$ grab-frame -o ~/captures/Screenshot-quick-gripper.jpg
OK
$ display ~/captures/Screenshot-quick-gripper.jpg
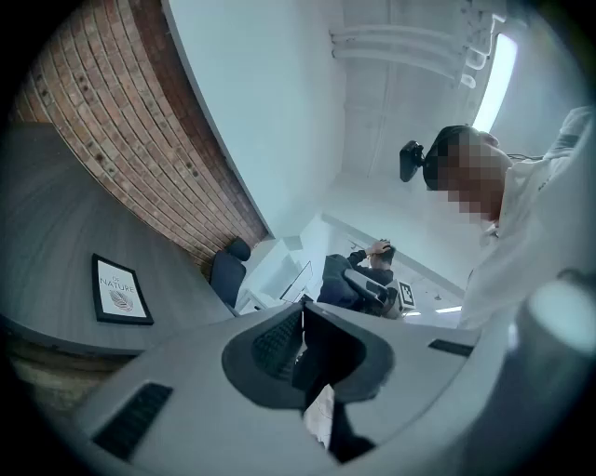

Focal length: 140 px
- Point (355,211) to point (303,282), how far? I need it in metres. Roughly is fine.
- Just about 2.0 m.
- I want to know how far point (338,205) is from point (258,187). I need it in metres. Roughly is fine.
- It's about 1.2 m.
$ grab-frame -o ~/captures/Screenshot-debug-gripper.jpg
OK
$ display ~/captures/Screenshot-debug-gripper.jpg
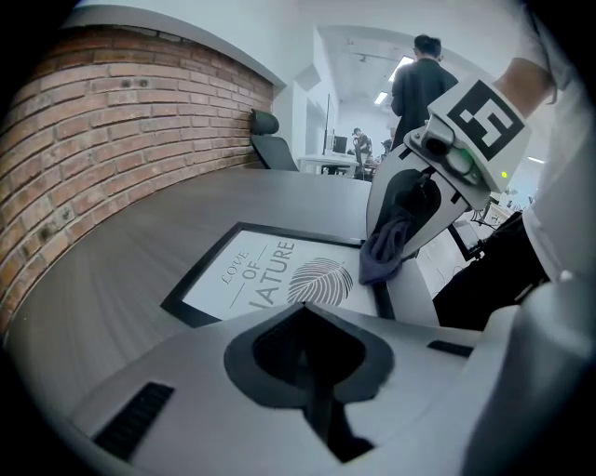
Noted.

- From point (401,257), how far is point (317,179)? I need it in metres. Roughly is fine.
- About 0.5 m, straight-line.
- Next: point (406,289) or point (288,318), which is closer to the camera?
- point (288,318)
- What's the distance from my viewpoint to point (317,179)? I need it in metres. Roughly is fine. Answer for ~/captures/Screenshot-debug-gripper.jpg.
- 0.5 m from the camera.
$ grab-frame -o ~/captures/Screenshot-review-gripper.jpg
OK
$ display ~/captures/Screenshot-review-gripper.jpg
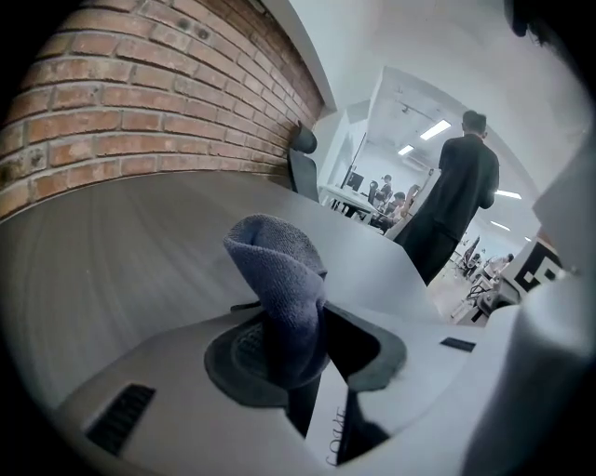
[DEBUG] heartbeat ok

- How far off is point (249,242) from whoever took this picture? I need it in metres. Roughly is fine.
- It's 0.1 m away.
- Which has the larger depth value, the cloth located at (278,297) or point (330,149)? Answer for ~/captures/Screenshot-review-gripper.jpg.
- Probably point (330,149).
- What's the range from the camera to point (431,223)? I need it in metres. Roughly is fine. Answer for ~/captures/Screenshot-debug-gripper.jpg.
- Maybe 0.1 m.
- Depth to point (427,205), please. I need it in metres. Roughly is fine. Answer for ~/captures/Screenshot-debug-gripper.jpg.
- Around 0.1 m.
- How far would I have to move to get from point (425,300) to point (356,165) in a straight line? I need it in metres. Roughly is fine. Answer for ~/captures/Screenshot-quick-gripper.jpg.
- Best guess: 4.9 m.
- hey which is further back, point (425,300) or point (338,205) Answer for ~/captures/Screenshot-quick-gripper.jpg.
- I think point (425,300).
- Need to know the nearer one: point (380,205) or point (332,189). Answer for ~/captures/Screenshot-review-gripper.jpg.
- The closer one is point (332,189).
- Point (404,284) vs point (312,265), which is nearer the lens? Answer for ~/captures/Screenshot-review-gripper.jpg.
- I'd say point (312,265).
